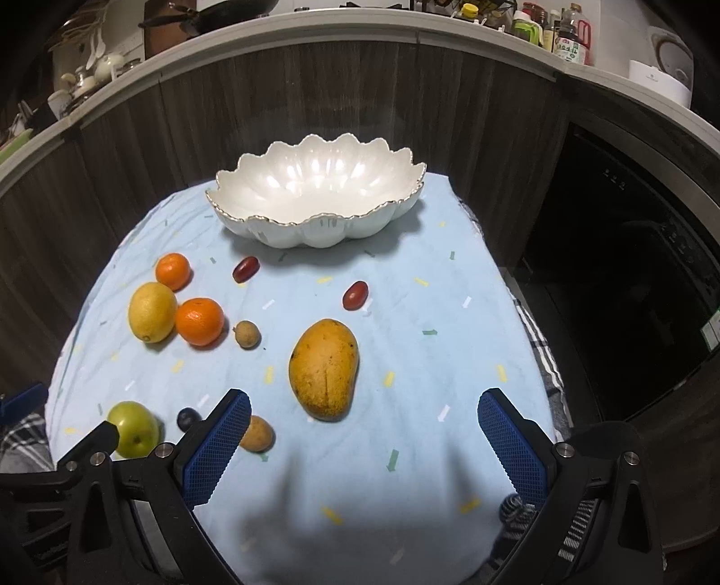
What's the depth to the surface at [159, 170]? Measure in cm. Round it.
53cm
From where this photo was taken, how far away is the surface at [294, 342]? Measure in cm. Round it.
23cm
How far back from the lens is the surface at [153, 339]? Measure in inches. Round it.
8in
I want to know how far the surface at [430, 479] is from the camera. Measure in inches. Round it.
6in
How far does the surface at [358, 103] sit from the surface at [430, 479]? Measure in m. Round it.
0.65m
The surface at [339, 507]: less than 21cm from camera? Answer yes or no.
yes
